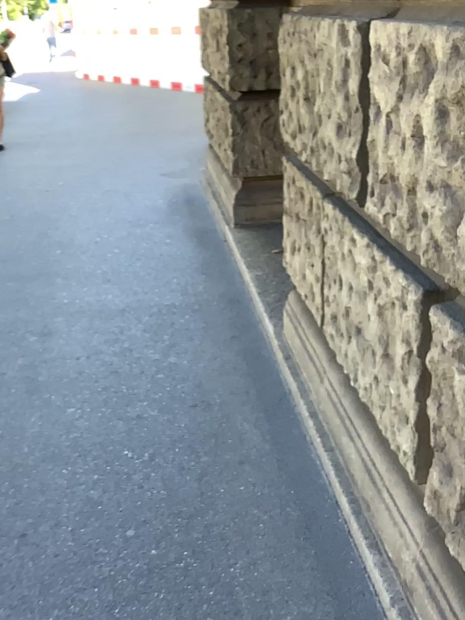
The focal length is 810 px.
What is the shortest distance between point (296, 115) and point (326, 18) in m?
0.47

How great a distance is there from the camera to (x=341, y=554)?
2101 millimetres

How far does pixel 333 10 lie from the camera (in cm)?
210

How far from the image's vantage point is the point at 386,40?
1666mm

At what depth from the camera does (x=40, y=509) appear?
2390mm

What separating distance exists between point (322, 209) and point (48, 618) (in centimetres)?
131

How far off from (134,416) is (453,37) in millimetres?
1921

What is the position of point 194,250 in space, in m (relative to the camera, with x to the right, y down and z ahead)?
(-0.22, -0.34, 4.66)

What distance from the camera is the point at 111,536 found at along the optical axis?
2.26m

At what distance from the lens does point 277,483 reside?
2.43 m

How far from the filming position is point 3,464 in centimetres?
263

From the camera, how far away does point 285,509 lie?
2303 mm

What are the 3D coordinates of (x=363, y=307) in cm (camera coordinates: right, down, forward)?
(33, -1, 203)

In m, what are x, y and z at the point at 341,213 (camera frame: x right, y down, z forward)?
(0.29, -0.26, 2.16)

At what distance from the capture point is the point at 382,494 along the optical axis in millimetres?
2026

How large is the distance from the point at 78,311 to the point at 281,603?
2.22 meters

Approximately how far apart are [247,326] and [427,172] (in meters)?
2.14
